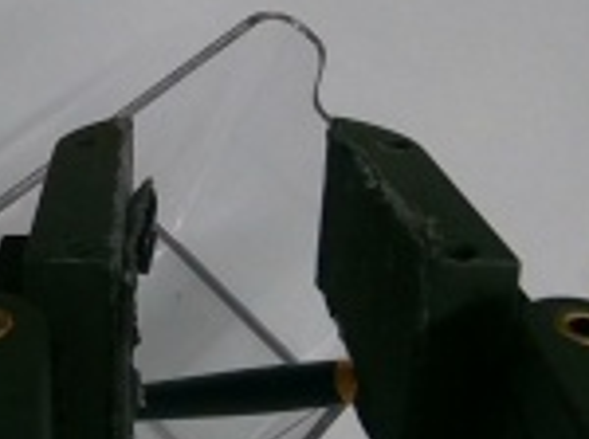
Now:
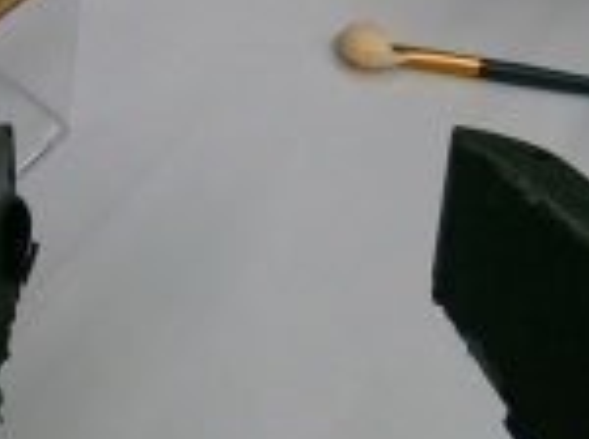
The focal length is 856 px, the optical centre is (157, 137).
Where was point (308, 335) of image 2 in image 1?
out of view
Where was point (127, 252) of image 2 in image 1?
out of view
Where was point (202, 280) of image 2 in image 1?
out of view
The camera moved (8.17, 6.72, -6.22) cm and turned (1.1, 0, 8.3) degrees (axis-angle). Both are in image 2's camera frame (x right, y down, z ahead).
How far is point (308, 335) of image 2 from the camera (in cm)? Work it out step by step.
In image 1: out of view, so can't triangulate
Estimated depth: about 26.6 cm
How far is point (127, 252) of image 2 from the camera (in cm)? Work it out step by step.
In image 1: out of view, so can't triangulate
Estimated depth: about 27.4 cm
